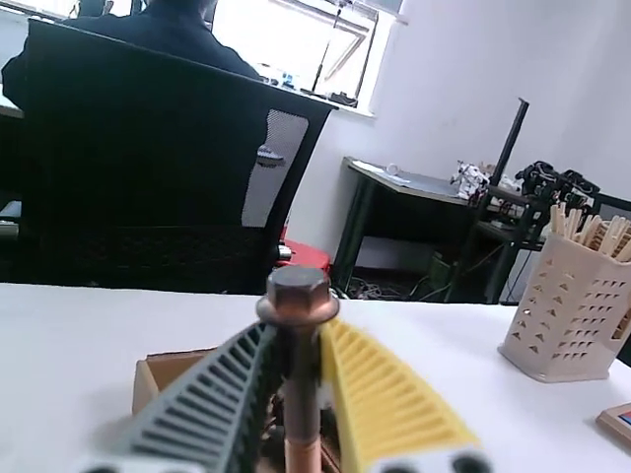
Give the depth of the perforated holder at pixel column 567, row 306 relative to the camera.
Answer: 45.6 cm
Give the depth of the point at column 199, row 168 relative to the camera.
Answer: 73.0 cm
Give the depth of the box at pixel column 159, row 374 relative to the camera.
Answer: 29.6 cm
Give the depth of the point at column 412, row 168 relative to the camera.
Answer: 220.9 cm
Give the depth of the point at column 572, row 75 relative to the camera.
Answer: 223.4 cm
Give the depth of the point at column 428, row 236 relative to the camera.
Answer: 220.6 cm
